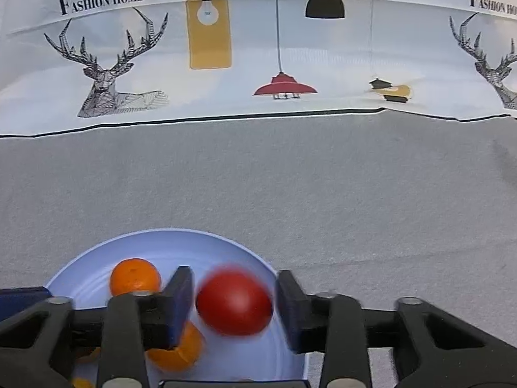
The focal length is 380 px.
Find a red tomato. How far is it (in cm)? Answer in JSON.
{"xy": [234, 305], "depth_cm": 12.9}
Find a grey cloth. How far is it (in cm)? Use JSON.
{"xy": [511, 224], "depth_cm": 31.2}
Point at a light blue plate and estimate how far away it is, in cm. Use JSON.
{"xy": [262, 355], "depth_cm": 24.5}
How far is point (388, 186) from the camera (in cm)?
36.0
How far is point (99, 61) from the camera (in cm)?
54.6
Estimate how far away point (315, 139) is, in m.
0.418
